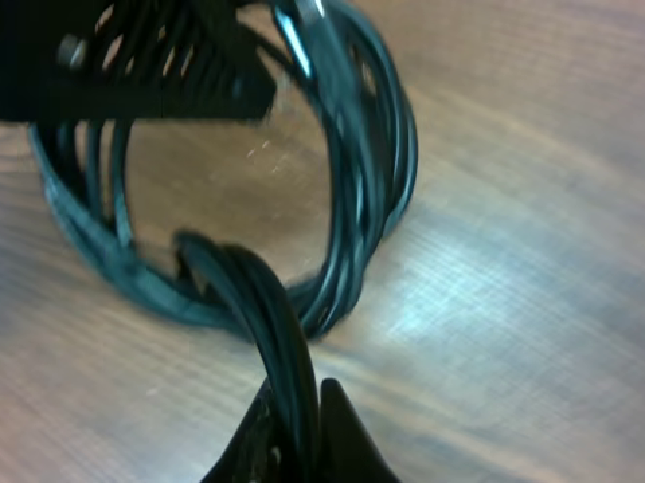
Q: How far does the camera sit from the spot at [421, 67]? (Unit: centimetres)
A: 27
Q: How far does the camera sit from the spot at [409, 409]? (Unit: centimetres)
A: 23
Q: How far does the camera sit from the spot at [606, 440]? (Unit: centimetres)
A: 21
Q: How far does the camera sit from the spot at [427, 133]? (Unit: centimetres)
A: 26
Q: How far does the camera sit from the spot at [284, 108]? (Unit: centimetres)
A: 28
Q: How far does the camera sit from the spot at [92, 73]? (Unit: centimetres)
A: 10
